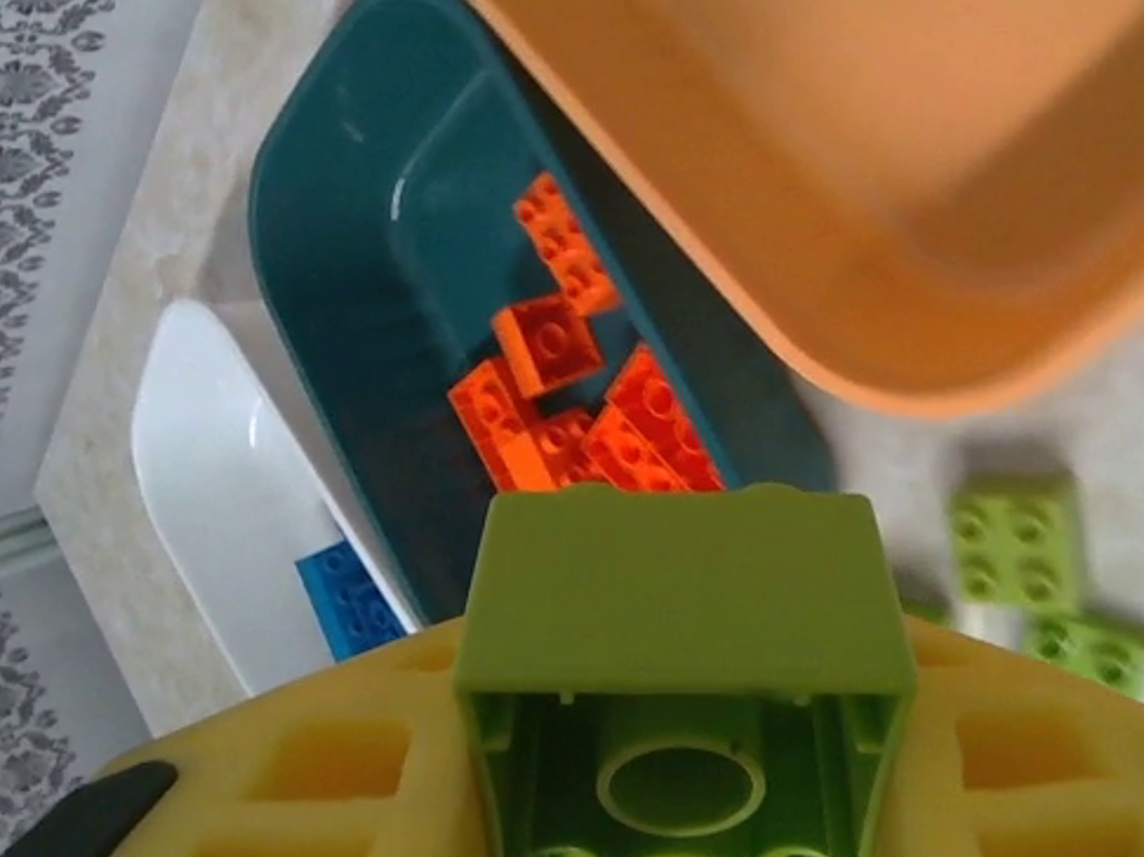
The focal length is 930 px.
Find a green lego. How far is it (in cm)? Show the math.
Position in the image: (693, 691)
Edges: (455, 675), (914, 675)
Size in pixels = 914 − 455 = 459 px
Actual size ≈ 3.2 cm
Depth = focal length × actual size ÷ size in pixels = 930 × 3.2 ÷ 459 = 6.5 cm
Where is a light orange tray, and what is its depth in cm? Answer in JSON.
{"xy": [954, 31], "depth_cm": 24.6}
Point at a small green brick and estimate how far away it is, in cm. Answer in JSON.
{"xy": [1112, 653], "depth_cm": 24.6}
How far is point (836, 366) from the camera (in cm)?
22.0
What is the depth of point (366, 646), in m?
0.44
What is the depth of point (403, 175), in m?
0.39
